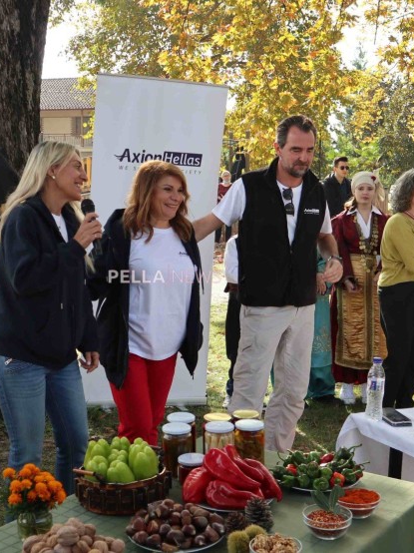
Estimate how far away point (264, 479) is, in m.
2.62
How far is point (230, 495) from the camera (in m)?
2.49
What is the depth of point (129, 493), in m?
2.52
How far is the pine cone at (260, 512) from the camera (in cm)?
240.2
